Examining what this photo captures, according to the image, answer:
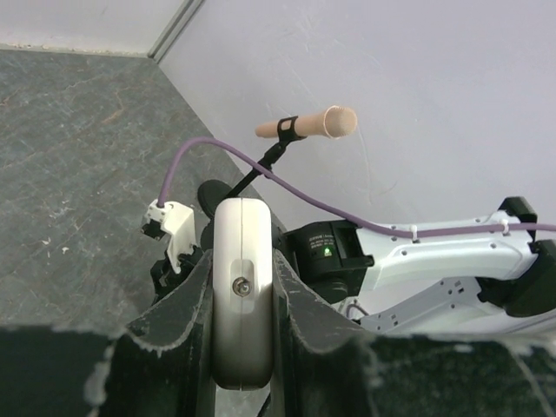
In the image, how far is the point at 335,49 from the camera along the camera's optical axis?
2.596 ft

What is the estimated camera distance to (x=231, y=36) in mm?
862

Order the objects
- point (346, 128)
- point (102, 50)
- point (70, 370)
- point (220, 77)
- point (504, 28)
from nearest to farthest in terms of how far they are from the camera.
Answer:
1. point (70, 370)
2. point (346, 128)
3. point (504, 28)
4. point (102, 50)
5. point (220, 77)

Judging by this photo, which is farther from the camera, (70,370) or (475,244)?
(475,244)

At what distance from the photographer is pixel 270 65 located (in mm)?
850

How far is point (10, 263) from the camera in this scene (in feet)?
1.338

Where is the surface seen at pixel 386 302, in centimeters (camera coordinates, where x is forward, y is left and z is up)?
(91.8, -25.7, -22.6)

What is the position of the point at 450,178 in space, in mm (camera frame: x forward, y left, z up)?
(786, -348, 61)

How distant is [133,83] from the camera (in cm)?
78.5

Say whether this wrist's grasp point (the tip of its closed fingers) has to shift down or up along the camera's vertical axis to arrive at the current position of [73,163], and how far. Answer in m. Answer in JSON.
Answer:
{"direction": "up", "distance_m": 0.089}

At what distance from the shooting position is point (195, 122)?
34.66 inches

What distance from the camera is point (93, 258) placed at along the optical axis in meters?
0.490

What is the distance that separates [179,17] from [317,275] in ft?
2.543

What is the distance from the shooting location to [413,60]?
748 millimetres

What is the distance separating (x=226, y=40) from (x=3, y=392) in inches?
37.00

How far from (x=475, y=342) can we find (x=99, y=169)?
631 millimetres

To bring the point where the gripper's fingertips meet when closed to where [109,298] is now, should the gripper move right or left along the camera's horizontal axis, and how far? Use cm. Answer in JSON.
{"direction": "left", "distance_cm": 20.9}

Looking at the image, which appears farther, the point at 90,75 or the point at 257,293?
the point at 90,75

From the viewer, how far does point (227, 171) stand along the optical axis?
86.1 cm

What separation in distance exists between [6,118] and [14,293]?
271 millimetres

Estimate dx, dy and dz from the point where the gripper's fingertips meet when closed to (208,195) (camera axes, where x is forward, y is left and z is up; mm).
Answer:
(592, 125, 46)

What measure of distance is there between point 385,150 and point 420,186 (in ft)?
0.342

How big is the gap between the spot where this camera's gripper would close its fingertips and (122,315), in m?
0.399

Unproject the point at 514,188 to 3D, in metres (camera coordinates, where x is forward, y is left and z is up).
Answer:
(0.751, -0.453, 0.039)

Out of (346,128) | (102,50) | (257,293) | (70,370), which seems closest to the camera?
(70,370)

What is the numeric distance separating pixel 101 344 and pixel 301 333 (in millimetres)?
47

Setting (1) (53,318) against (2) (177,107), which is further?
(2) (177,107)
